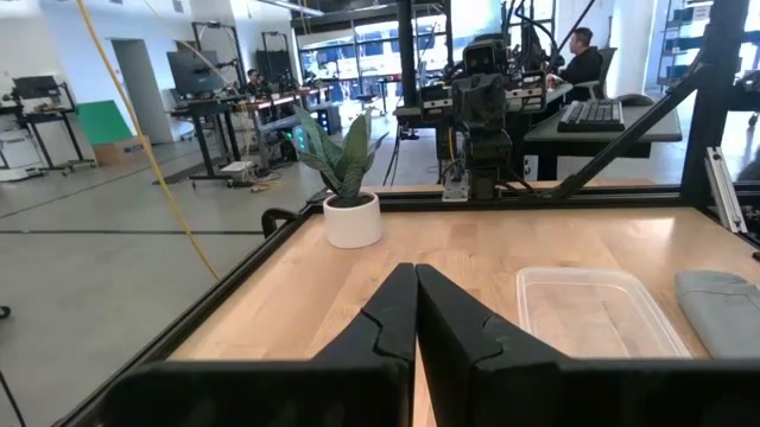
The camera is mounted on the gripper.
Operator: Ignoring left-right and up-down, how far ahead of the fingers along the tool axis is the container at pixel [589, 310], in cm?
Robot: Estimated 26.6 cm.
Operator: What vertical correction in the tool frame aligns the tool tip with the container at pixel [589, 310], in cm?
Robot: Move the gripper 18.6 cm down.
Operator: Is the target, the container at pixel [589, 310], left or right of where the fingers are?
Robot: It's right for the container at pixel [589, 310].
